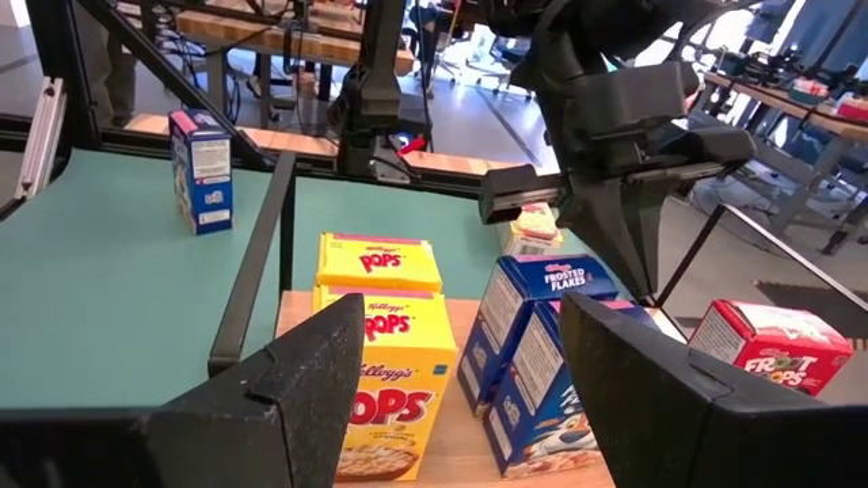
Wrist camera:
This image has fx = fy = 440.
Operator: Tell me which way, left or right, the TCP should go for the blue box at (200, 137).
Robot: Left
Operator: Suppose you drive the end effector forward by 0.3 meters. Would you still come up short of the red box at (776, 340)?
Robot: No
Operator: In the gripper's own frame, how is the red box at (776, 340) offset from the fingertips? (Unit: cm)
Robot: Right: 20.3 centimeters, down: 9.8 centimeters, forward: 13.7 centimeters
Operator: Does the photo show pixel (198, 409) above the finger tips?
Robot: No
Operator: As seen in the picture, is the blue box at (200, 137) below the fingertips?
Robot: No
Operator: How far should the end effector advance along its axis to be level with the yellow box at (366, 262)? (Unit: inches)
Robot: ~5.4 inches
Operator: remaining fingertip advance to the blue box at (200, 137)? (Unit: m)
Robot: ~0.359 meters
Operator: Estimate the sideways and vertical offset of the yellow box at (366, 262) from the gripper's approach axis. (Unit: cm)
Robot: Left: 4.8 centimeters, down: 4.5 centimeters
